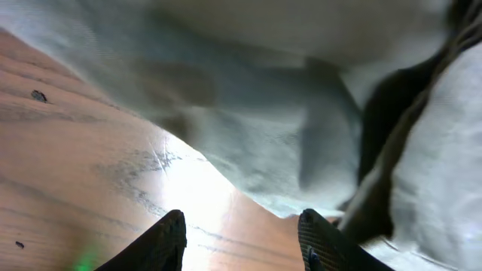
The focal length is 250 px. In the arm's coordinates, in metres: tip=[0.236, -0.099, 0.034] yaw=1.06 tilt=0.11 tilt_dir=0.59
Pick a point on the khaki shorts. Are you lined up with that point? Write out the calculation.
Khaki shorts: at (263, 128)
Spot straight below the gripper: (233, 156)
Gap right in the image ≈ 0.016 m
Gap up in the image ≈ 0.017 m
Image right, in the arm's axes = (cos(yaw), sin(yaw)) = (cos(1.06), sin(1.06)) = (0.489, 0.872)
Image up, in the arm's axes = (-sin(yaw), cos(yaw)) = (-0.872, 0.489)
Move = gap right × image right + gap up × image up = 0.016 × (0.489, 0.872) + 0.017 × (-0.872, 0.489) = (-0.007, 0.022) m
New position = tip + move = (0.236, -0.099) + (-0.007, 0.022) = (0.229, -0.077) m
Length of the move = √((-0.007)² + 0.022²) = 0.023 m
Lined up (within 0.02 m)? 0.023 ≥ 0.02, so no
